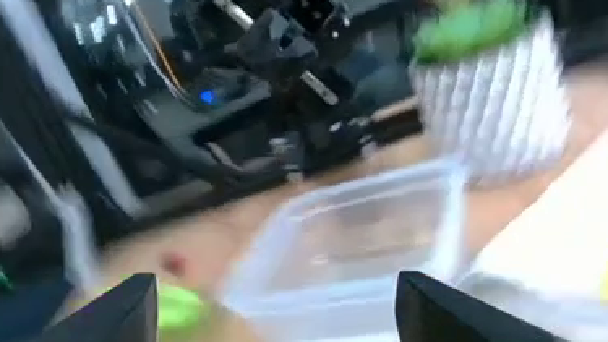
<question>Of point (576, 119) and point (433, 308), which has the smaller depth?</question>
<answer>Point (433, 308).</answer>
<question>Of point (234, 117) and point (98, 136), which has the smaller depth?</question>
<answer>Point (98, 136).</answer>
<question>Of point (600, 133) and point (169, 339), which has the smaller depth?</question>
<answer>Point (169, 339).</answer>
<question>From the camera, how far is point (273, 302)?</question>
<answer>Approximately 355 millimetres.</answer>
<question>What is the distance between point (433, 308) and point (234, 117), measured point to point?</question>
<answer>Approximately 1121 millimetres.</answer>
